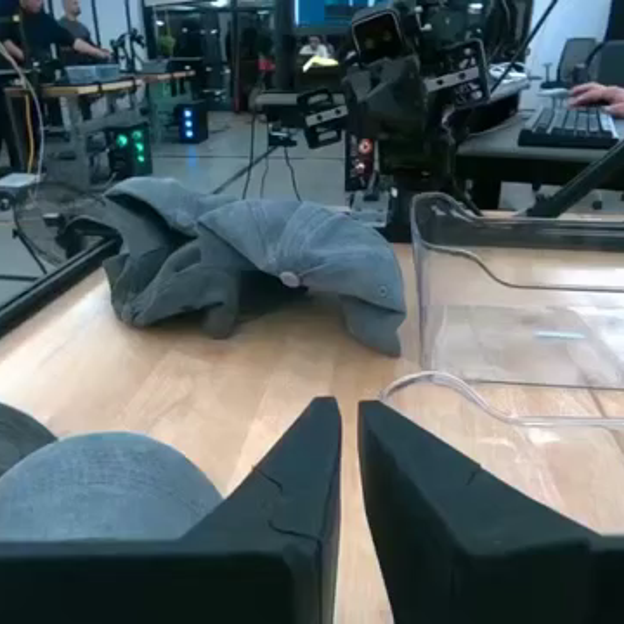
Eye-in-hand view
Which direction along each gripper axis, and how far, to get the fingertips on the grey hat at (75, 494)? (Unit: inches)
=> My fingers reach the grey hat at (75, 494) once I move 4 inches left, 4 inches down and 4 inches forward.
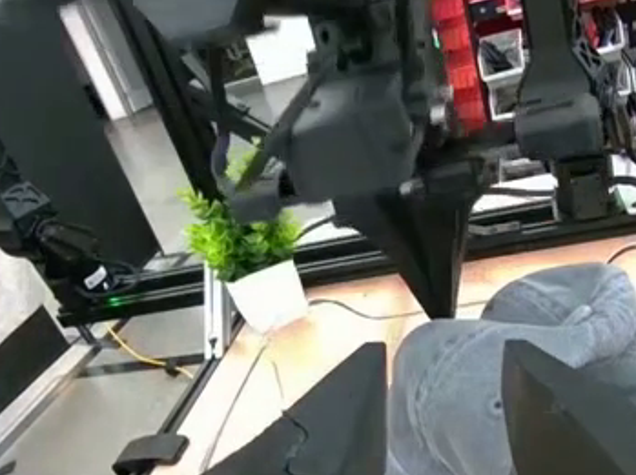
Which direction along each gripper axis, and how far, to get the fingertips on the cap at (458, 392)? (Unit: inches)
=> My fingers reach the cap at (458, 392) once I move 1 inch right, 3 inches down and 4 inches forward.
